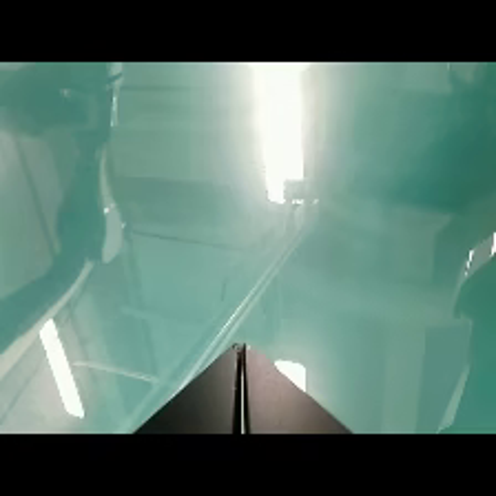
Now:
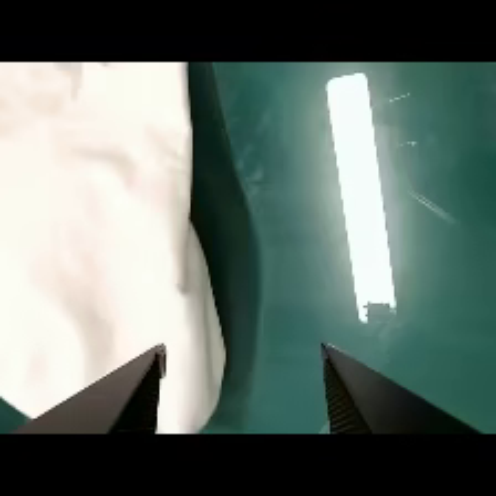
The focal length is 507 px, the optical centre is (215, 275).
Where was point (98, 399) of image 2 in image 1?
on the gripper
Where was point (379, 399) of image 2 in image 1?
on the gripper
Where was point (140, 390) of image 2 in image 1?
on the gripper
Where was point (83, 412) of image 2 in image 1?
on the gripper
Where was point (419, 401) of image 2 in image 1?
on the gripper
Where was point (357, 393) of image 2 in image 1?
on the gripper
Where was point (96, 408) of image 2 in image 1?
on the gripper
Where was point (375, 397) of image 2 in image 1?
on the gripper
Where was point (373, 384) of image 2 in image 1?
on the gripper
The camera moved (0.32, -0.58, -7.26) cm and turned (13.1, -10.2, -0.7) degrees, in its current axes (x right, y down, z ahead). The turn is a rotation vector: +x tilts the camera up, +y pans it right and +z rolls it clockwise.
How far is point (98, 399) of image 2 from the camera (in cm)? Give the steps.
In image 1: it moves with the camera, so can't triangulate
Estimated depth ≈ 14.7 cm
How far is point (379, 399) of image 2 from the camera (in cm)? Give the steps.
In image 1: it moves with the camera, so can't triangulate
Estimated depth ≈ 14.3 cm
